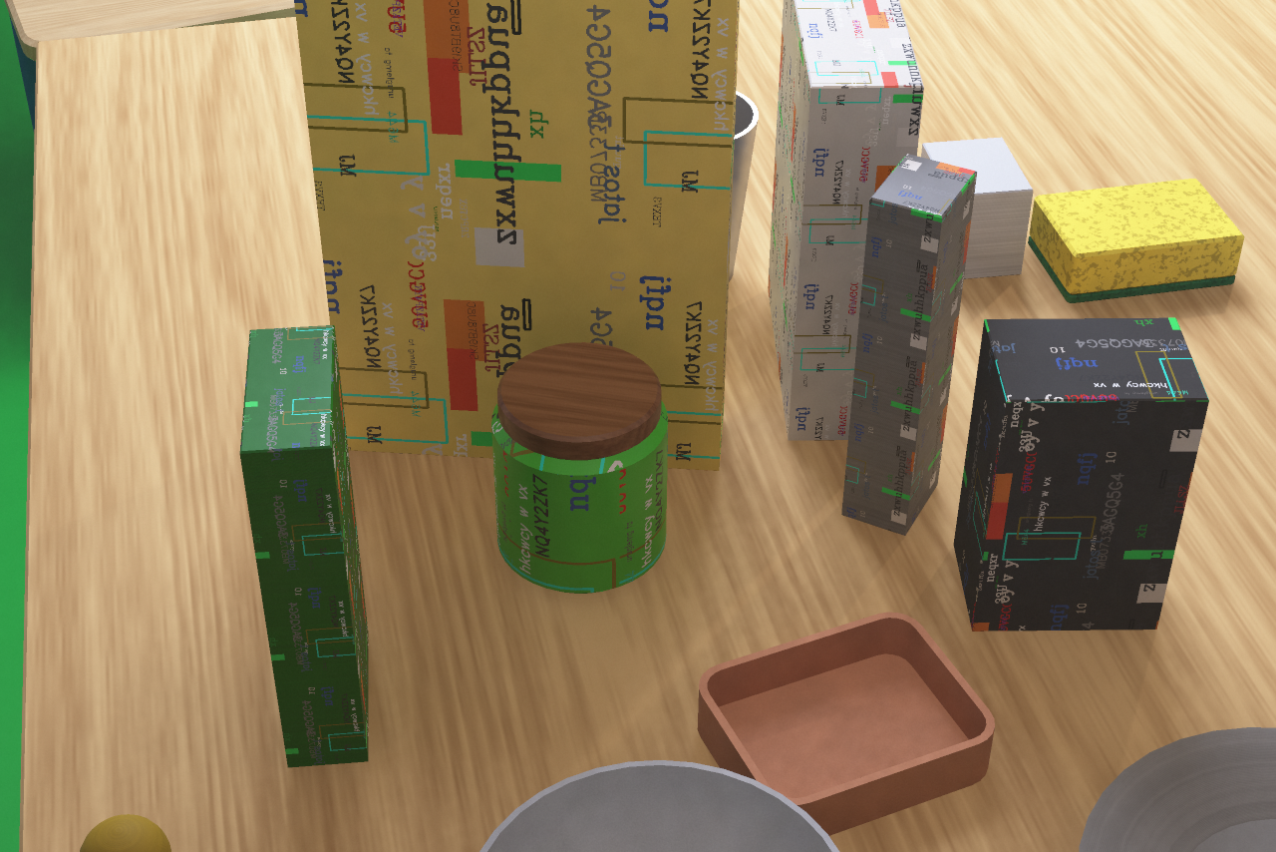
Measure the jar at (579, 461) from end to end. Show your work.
Actual span ≈ 12.9 cm
Edges: (579, 342), (579, 593)
Span in pixels = 593 - 342 = 251 px
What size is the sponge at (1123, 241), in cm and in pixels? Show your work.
Actual span ≈ 12.5 cm
Edges: (1034, 251), (1237, 229)
Span in pixels = √((1237 - 1034)² + (251 - 229)²) = 204 px
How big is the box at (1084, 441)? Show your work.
Actual span ≈ 16.1 cm
Edges: (1059, 629), (1102, 318)
Span in pixels = √((1102 - 1059)² + (629 - 318)²) = 314 px
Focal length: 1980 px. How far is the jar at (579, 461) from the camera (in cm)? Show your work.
Distance = focal length × actual span / span in pixels = 1980 × 12.9 / 251 = 101.8 cm
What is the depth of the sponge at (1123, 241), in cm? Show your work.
Distance = focal length × actual span / span in pixels = 1980 × 12.5 / 204 = 121.3 cm
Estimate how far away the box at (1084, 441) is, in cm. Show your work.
Distance = focal length × actual span / span in pixels = 1980 × 16.1 / 314 = 101.5 cm
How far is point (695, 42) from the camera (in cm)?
94.8
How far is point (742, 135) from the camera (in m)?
1.178
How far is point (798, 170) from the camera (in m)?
1.053
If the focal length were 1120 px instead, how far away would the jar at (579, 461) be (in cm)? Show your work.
Distance = focal length × actual span / span in pixels = 1120 × 12.9 / 251 = 57.6 cm
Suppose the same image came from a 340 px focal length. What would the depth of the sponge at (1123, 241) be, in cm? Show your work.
Distance = focal length × actual span / span in pixels = 340 × 12.5 / 204 = 20.8 cm
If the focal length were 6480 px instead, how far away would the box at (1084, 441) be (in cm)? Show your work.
Distance = focal length × actual span / span in pixels = 6480 × 16.1 / 314 = 332.3 cm
